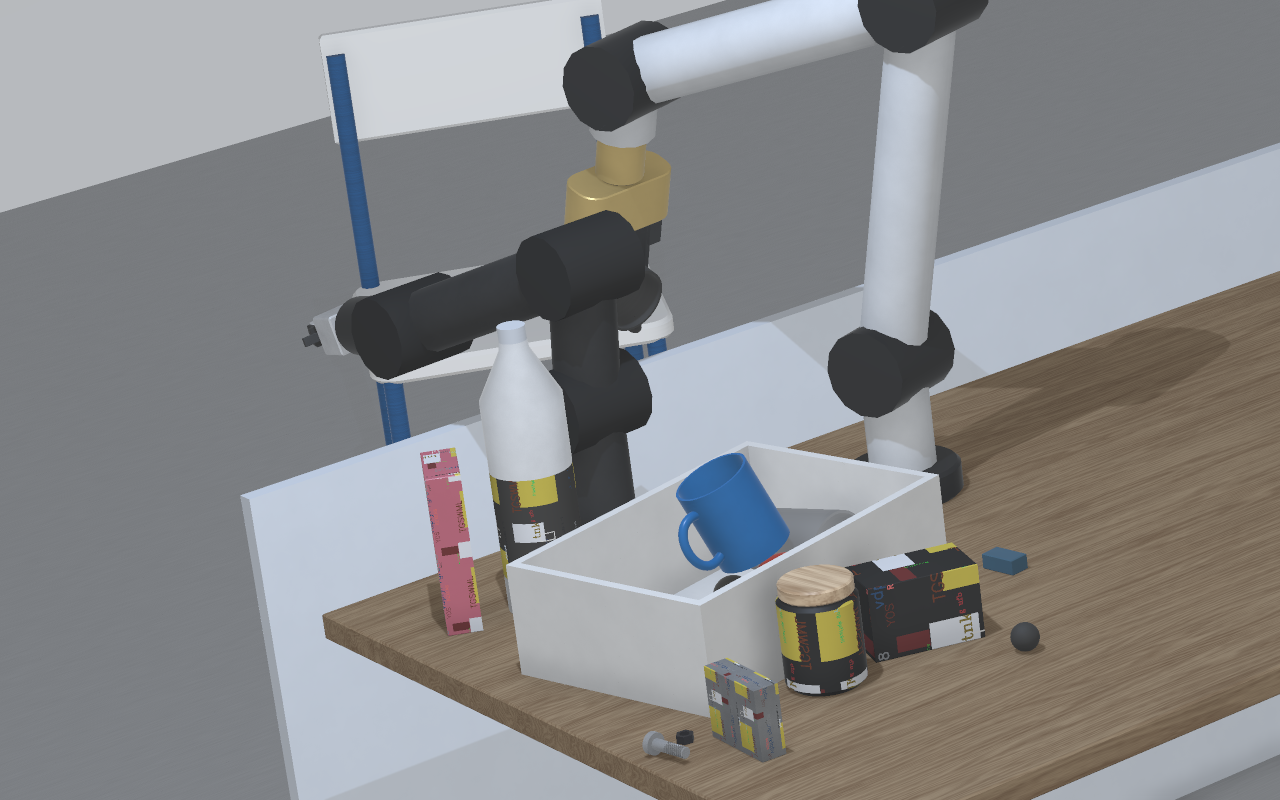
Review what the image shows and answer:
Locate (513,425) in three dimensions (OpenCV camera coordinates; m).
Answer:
(-0.131, 0.026, 4.552)

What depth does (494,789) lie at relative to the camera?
16.484 ft

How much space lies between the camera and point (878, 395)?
474.8 cm

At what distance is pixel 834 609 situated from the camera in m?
4.30

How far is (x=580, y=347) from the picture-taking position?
15.320 feet

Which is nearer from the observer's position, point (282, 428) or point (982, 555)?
point (982, 555)

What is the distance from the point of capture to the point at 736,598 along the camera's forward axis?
431.6 centimetres

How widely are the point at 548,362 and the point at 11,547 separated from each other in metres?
1.05

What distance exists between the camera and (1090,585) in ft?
14.82

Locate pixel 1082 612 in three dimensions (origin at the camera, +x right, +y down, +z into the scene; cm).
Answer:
(44.7, 21.5, 445.2)

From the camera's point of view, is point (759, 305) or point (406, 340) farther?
point (759, 305)

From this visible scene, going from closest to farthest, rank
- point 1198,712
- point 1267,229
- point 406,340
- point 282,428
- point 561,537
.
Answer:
1. point 1198,712
2. point 561,537
3. point 406,340
4. point 1267,229
5. point 282,428

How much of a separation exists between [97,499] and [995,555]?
295.2cm

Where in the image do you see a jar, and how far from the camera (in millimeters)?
(821, 630), 4303 millimeters

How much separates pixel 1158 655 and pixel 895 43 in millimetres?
713

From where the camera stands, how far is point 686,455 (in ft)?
16.67

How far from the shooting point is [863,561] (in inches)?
175.56

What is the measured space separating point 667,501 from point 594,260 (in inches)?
10.40
